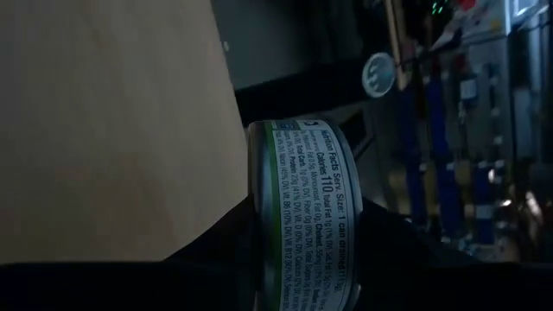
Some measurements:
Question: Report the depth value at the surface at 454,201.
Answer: 318.9 cm

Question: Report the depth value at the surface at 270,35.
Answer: 209.0 cm

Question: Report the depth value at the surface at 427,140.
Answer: 320.8 cm

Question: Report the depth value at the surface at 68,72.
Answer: 12.7 cm

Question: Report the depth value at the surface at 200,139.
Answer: 19.0 cm

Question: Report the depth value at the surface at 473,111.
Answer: 287.1 cm

